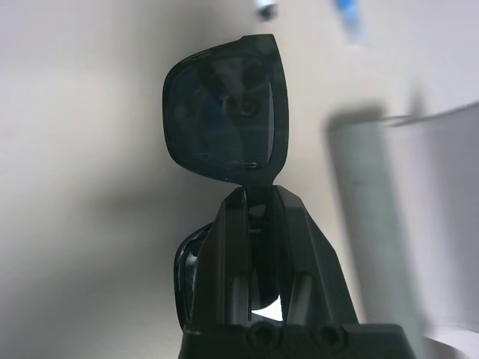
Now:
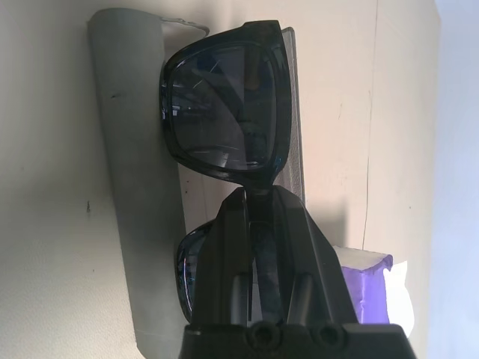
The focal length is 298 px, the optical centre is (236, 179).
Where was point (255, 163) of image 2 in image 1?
moved
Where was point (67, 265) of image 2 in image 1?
hidden
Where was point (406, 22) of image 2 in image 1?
out of view
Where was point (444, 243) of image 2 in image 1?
out of view
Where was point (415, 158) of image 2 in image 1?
out of view
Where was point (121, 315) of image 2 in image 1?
hidden
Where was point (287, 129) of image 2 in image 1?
moved
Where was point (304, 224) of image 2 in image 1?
on the gripper
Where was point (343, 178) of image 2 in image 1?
out of view
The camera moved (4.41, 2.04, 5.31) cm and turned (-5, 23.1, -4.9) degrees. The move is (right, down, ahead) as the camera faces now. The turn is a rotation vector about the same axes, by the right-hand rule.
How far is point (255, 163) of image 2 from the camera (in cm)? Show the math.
In image 1: it moved, so can't triangulate
Depth ≈ 12.6 cm
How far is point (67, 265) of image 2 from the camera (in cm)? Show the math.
In image 1: hidden, so can't triangulate
Depth ≈ 12.6 cm
